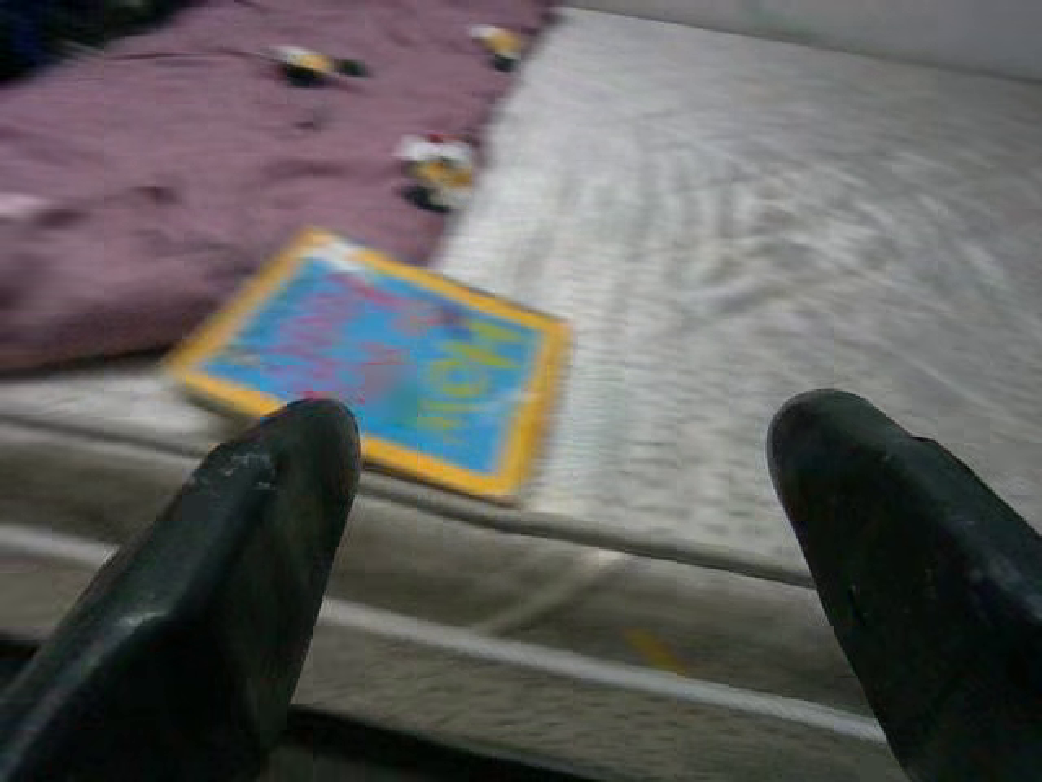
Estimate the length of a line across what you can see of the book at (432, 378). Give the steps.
Real span ~ 19.6 cm
Opposite edges: (228, 301), (545, 421)
Span in pixels = sqrt((545 - 228)**2 + (421 - 301)**2) = 339 px
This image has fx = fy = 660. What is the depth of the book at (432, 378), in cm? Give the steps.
Distance from the camera = focal length * real span / span in pixels = 660 * 19.6 / 339 = 38.2 cm
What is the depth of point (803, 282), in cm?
55.4
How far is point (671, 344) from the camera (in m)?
0.47
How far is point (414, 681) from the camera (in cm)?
37.9
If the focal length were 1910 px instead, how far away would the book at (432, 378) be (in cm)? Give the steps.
Distance from the camera = focal length * real span / span in pixels = 1910 * 19.6 / 339 = 110.4 cm
